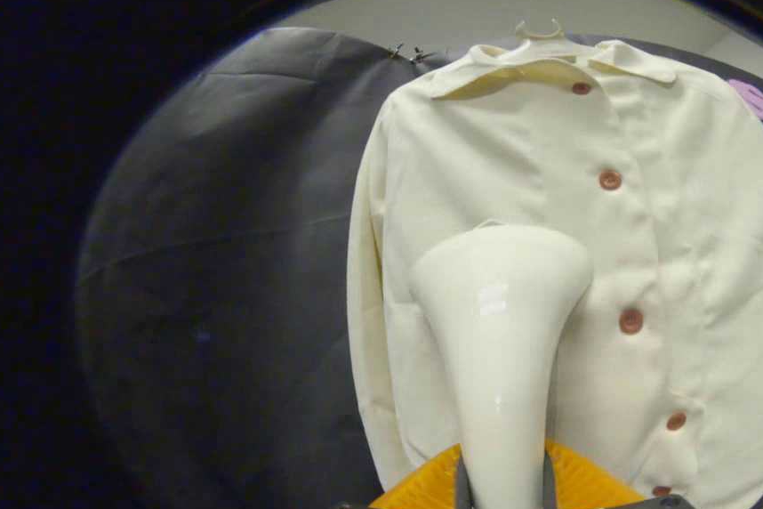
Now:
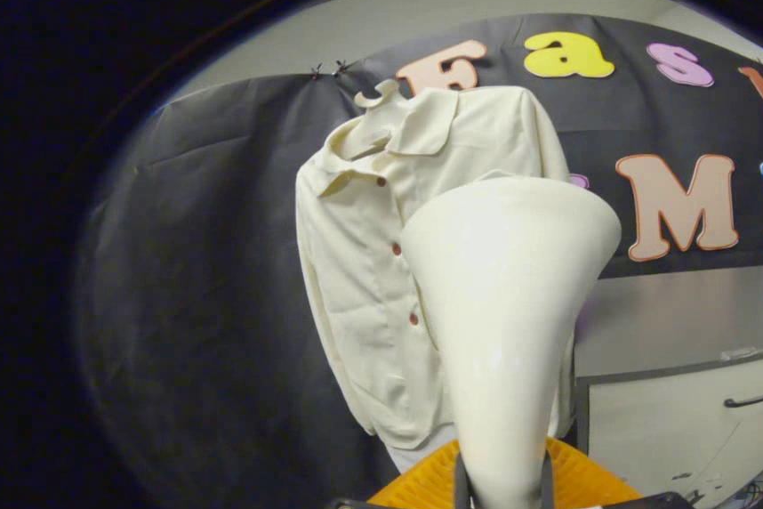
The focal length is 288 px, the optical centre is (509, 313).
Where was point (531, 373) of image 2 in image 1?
moved
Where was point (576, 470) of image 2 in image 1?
on the gripper
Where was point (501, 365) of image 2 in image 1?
moved
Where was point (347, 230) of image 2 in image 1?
[495, 126]
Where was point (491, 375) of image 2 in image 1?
moved
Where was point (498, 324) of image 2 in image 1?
moved
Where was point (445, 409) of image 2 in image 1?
hidden
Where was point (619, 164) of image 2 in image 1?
hidden
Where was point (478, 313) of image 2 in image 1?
moved
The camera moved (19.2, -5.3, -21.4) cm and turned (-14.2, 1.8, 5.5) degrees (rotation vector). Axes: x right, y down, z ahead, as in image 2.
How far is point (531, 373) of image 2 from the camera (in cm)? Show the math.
Same point in image 1: it moved, so can't triangulate
Depth ≈ 10.2 cm
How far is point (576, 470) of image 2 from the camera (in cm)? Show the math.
Same point in image 1: it moves with the camera, so can't triangulate
Depth ≈ 9.6 cm
